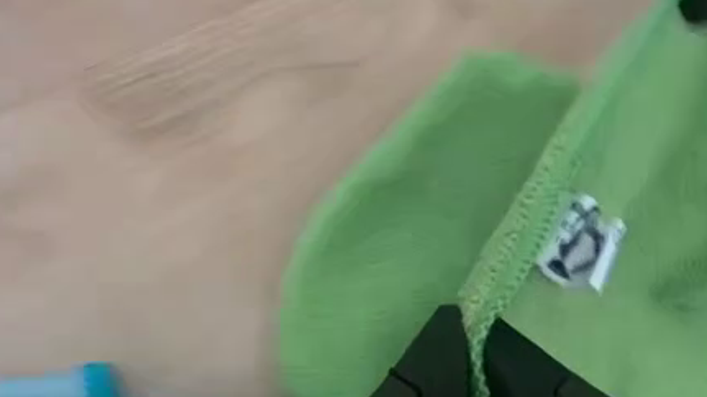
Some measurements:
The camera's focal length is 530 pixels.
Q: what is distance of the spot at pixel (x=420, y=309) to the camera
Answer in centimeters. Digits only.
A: 17
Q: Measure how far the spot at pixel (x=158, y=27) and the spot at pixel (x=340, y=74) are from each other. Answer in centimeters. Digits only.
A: 6
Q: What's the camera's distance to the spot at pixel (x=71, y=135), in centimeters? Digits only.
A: 18
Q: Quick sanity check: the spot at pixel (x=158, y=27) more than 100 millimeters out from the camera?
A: yes
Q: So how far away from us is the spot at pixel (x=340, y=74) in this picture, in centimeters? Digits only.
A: 21
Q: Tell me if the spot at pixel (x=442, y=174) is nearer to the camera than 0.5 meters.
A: yes
